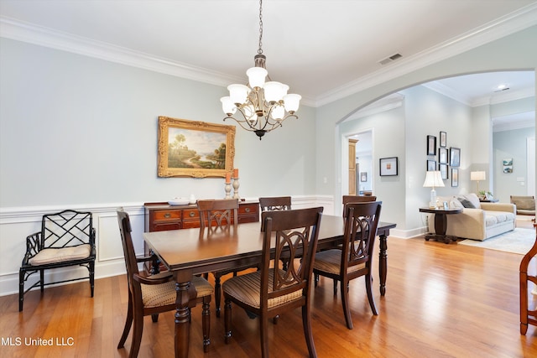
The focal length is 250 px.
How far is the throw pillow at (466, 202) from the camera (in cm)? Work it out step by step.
Endpoints: (457, 197), (475, 207)
Physical size ≈ 44.7 cm
Size in the image = √((475 - 457)² + (207 - 197)²) = 21 px
Depth = focal length × physical size / size in the image = 250 × 44.7 / 21 = 532.1 cm
